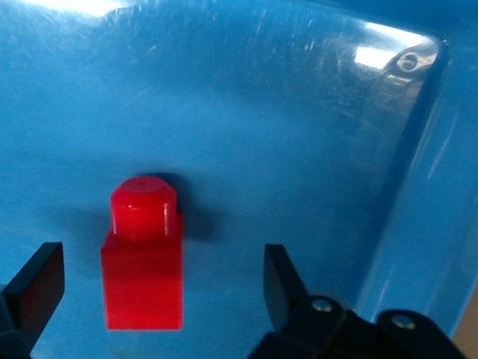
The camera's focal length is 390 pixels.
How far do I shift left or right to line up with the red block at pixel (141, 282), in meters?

Left by 0.007 meters

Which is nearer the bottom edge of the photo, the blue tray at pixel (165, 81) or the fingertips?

The fingertips

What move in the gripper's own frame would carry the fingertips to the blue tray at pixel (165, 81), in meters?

Right by 0.002 meters, up by 0.080 meters, forward by 0.000 meters

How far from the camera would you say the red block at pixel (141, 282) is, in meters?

About 0.146 meters

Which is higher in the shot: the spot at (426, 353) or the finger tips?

The finger tips

